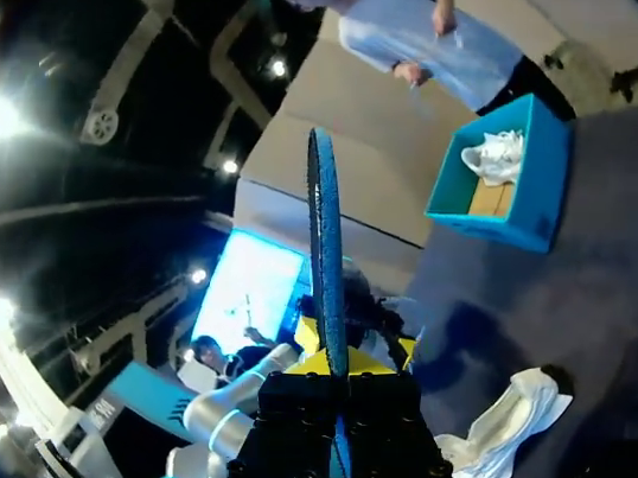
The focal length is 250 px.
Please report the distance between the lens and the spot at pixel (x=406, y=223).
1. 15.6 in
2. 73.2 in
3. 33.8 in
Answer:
2
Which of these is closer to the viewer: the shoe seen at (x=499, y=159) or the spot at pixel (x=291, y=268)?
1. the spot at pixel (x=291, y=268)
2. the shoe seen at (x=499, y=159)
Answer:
2
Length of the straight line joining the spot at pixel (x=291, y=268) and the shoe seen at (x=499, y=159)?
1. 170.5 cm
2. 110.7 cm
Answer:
1
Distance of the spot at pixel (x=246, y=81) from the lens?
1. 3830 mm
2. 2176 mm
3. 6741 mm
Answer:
1
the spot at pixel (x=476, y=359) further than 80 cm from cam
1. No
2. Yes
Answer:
1
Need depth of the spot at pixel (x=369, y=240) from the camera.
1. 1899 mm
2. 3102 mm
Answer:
1
